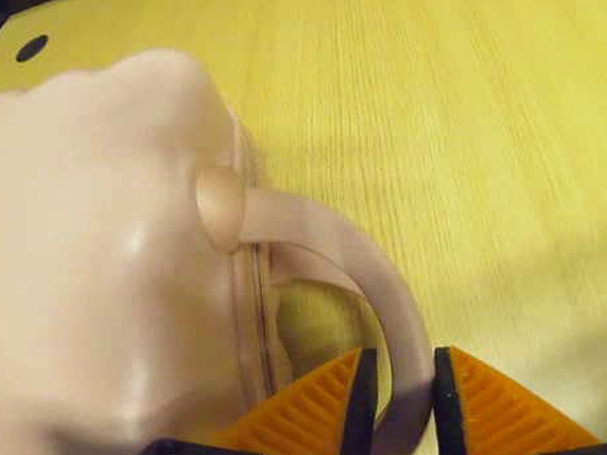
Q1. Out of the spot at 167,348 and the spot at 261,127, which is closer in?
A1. Pretty sure it's the spot at 167,348.

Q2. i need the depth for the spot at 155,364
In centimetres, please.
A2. The camera is 12.6 cm from the spot at 155,364.

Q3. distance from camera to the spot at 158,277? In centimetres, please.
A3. That's 13.4 cm.

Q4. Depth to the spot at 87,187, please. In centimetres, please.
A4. Approximately 14.2 cm.

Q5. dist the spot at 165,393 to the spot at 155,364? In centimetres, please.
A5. About 1.1 cm apart.

